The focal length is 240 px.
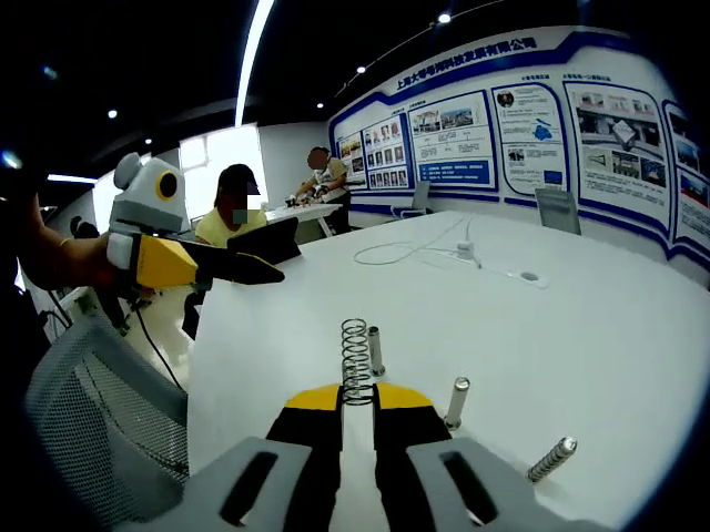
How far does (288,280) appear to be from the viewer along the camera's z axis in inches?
20.81

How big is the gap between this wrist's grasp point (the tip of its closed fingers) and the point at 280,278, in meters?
0.13

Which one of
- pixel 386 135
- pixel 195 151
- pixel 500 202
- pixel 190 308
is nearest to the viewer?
pixel 190 308

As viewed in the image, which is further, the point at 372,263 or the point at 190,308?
the point at 190,308

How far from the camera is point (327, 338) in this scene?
0.31m

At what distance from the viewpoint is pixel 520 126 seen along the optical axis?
1.38m

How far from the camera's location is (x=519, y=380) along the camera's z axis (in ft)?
0.60

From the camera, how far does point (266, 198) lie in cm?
432.5

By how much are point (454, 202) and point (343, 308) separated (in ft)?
8.23

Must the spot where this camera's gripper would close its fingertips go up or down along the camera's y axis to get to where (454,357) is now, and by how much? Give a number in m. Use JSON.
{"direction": "down", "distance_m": 0.034}

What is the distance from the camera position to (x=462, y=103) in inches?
70.24

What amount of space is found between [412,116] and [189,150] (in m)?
4.10

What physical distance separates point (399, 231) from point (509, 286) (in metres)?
0.53

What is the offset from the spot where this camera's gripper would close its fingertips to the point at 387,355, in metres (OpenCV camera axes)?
(0.030, 0.034, 0.139)

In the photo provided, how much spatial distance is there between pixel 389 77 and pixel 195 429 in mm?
3780

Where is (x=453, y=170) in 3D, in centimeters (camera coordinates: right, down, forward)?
(104.9, -117.1, 227.7)

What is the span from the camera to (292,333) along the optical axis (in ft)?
1.09

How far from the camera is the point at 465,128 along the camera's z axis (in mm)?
1901

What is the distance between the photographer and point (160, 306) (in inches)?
101.10

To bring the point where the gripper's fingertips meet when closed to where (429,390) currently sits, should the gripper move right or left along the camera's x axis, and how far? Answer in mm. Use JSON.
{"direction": "right", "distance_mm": 66}

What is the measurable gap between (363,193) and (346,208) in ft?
5.06

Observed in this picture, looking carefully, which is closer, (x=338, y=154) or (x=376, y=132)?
(x=376, y=132)

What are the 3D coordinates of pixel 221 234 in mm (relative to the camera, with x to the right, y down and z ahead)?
(-574, -167, 839)

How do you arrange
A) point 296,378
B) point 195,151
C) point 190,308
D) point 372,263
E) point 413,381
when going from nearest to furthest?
1. point 413,381
2. point 296,378
3. point 372,263
4. point 190,308
5. point 195,151

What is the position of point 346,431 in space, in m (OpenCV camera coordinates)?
(-0.011, 0.139, 0.173)

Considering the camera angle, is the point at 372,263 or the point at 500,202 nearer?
the point at 372,263

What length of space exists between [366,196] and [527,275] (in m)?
3.87
